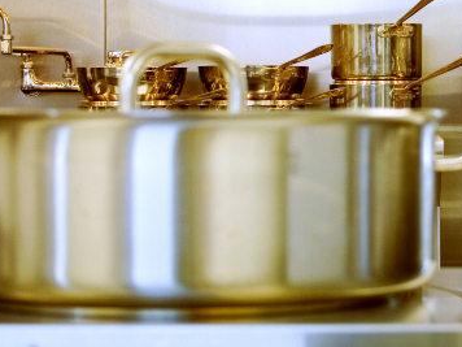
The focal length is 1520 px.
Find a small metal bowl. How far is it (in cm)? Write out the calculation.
Pixel: (145, 89)
Edge pixels: (78, 85), (184, 83)
Span in the image = √((184 - 78)² + (85 - 83)²) = 106 px
Real span ≈ 24.0 cm
Distance = focal length · real span / span in the image = 1520 · 24.0 / 106 = 344.2 cm
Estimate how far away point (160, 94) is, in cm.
346.1
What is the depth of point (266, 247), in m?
1.879
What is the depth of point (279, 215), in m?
1.881
